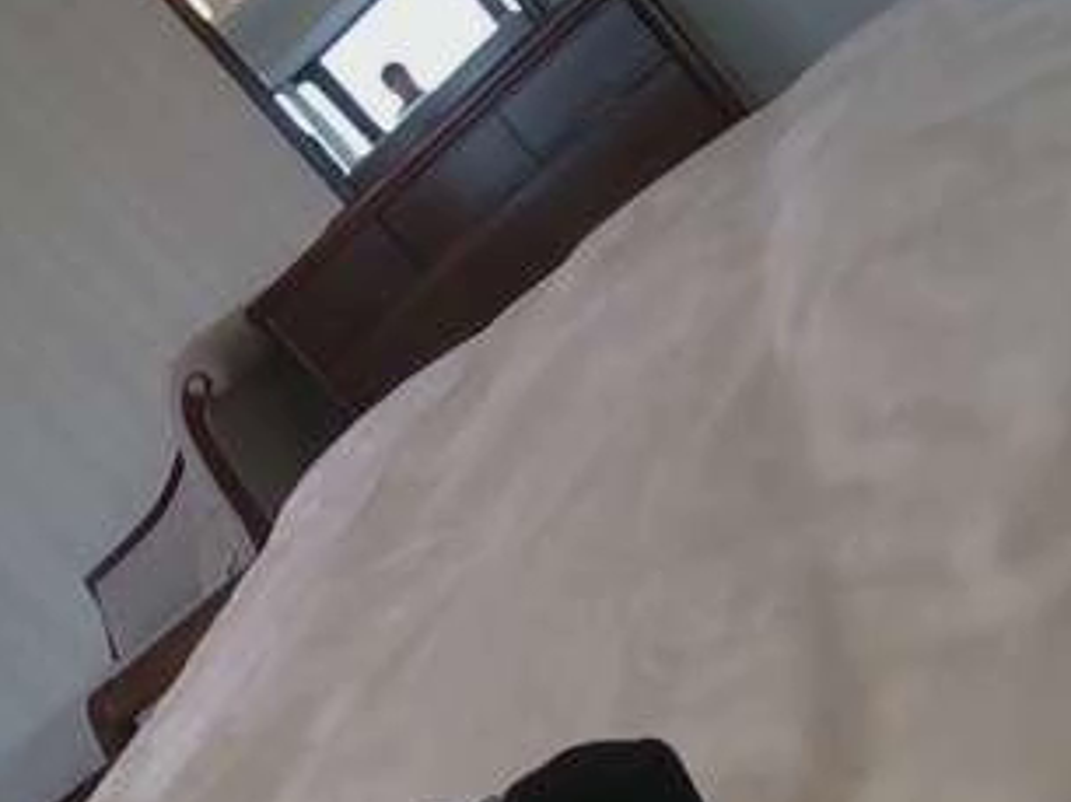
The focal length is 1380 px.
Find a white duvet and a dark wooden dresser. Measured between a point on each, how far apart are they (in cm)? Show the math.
White duvet: pixel (1044, 460), depth ≈ 36.4 cm
Dark wooden dresser: pixel (610, 96), depth ≈ 290.3 cm
Gap in the image plane ≈ 91.6 cm
Depth gap = 290.3 − 36.4 = 253.9 cm
Total distance = √(gap in the image plane² + depth gap²) = √(91.6² + 253.9²) = 269.9 cm
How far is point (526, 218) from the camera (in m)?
3.040
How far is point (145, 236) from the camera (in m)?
3.720
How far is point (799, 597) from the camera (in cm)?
41.7
